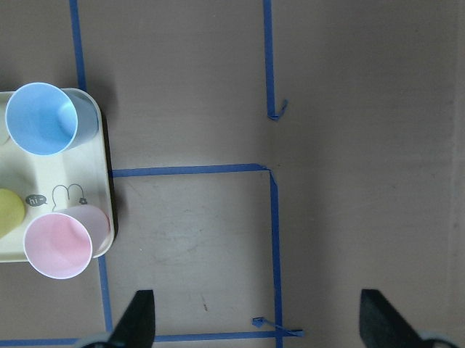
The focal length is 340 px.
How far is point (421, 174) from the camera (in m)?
0.45
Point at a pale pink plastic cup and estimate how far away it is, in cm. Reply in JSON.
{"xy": [62, 241], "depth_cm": 42.9}
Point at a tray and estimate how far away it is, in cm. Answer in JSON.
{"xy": [67, 179], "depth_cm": 44.9}
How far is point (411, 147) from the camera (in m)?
0.44
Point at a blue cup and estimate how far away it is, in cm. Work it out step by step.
Pixel: (49, 119)
Endpoints: (38, 154), (62, 90)
Size in the image = sqrt((62 - 38)^2 + (154 - 90)^2) = 68 px
Real size: about 8.2 cm
Depth = focal length * real size / size in the image = 340 * 8.2 / 68 = 41.0 cm
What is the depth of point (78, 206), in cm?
43.5
